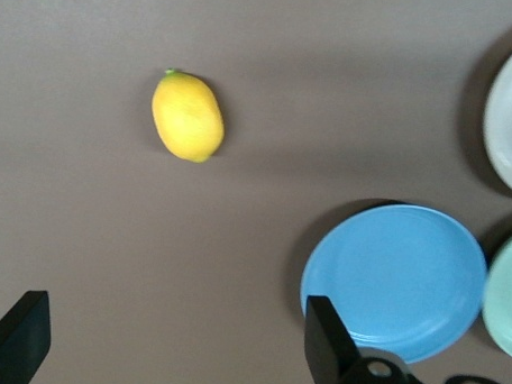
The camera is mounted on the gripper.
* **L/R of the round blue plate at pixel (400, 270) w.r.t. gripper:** Right.
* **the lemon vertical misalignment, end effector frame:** Up by 3.2 inches.
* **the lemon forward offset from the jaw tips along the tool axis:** 9.6 inches.
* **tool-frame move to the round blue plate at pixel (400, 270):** Right by 9.0 inches, then down by 3.9 inches, then forward by 12.4 inches.
